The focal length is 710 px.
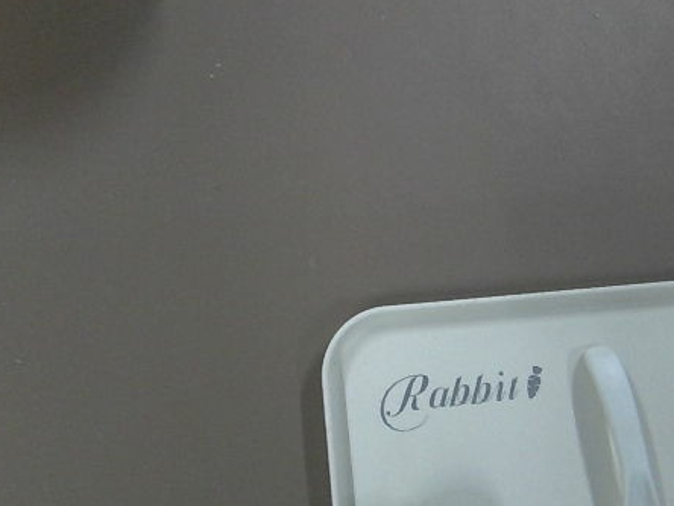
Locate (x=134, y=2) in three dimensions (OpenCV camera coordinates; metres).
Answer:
(-0.111, -0.137, 0.393)

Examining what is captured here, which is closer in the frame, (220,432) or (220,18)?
(220,432)

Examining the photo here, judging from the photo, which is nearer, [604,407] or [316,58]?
[604,407]

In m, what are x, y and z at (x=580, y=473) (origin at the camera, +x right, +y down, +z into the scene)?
(0.125, 0.113, 0.357)

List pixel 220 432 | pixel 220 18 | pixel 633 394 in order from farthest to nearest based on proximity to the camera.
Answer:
pixel 220 18 → pixel 633 394 → pixel 220 432

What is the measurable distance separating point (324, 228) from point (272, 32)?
0.116 m

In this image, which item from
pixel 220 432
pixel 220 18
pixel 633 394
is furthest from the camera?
pixel 220 18

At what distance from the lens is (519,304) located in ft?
1.220

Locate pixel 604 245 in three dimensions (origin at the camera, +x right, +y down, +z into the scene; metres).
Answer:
(0.149, -0.004, 0.390)

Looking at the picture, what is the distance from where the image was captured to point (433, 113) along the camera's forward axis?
398mm

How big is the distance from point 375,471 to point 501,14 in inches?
10.58

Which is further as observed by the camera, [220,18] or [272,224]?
[220,18]

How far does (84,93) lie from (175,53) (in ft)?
0.173

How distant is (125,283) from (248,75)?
131 mm

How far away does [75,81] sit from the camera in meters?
0.379

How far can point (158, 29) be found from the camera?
1.284ft

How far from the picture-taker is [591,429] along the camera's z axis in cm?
36.4

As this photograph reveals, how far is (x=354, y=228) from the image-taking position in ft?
1.237

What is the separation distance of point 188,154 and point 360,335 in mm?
131

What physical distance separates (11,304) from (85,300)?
35mm

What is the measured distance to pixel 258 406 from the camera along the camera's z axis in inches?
13.78

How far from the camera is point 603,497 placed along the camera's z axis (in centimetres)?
35.5

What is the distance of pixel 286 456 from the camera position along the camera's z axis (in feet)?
1.135
